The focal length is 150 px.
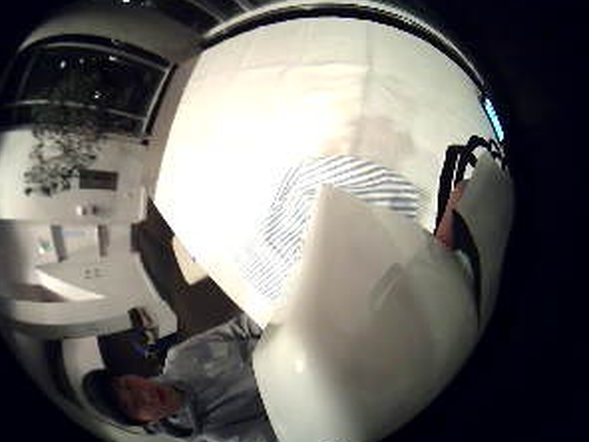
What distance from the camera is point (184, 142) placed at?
1.543 feet

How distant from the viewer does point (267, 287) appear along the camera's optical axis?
0.346m

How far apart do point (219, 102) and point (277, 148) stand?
312 millimetres

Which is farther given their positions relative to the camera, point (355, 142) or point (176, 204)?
point (176, 204)

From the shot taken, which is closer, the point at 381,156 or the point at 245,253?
the point at 381,156

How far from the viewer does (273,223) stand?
1.080ft

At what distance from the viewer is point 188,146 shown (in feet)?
1.507

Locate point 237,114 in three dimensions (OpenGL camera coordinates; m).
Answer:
(-0.148, 0.310, -0.360)

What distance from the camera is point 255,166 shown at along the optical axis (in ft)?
1.156

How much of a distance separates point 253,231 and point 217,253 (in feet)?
0.531

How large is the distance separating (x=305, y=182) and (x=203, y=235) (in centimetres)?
37.1

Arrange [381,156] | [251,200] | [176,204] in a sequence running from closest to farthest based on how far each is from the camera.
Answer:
1. [381,156]
2. [251,200]
3. [176,204]

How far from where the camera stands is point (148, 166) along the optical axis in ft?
2.151

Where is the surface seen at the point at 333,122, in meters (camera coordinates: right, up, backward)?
(0.089, 0.194, -0.280)

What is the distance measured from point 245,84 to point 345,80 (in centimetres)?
29.6

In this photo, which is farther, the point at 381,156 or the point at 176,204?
the point at 176,204

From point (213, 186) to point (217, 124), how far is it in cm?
21.0

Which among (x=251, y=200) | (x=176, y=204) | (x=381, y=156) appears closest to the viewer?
(x=381, y=156)

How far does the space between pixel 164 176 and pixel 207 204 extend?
0.415m

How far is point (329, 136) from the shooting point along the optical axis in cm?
28.6

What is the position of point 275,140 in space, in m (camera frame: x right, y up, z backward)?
(-0.036, 0.187, -0.328)

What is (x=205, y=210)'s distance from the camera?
0.432 meters

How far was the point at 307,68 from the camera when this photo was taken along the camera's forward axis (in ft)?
0.909
